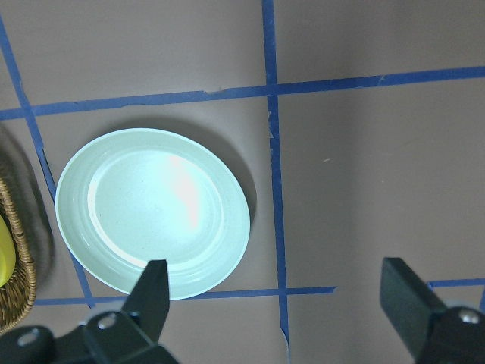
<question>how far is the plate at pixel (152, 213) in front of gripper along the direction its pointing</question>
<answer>0.210 meters.</answer>
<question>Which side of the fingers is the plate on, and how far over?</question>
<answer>Left: 0.118 meters.</answer>
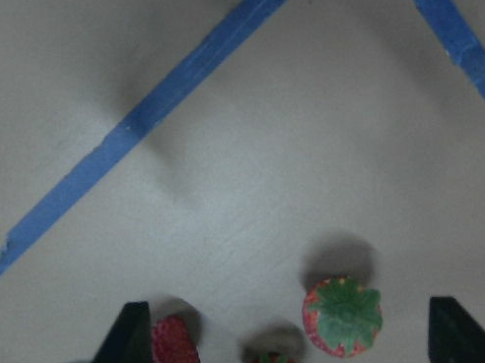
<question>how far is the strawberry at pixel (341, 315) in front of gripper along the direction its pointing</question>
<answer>0.010 meters.</answer>
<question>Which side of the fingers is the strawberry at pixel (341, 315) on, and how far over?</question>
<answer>Right: 0.021 meters.</answer>
